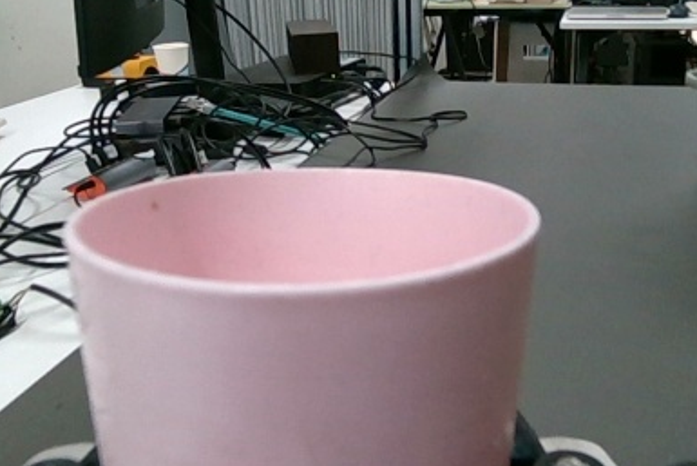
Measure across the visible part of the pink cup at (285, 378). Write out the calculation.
True size ≈ 5.6 cm
Edges: (87, 378), (518, 378)
Apparent size = 518 − 87 = 431 px
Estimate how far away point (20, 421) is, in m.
0.418
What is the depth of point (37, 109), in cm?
127.2
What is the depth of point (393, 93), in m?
1.234
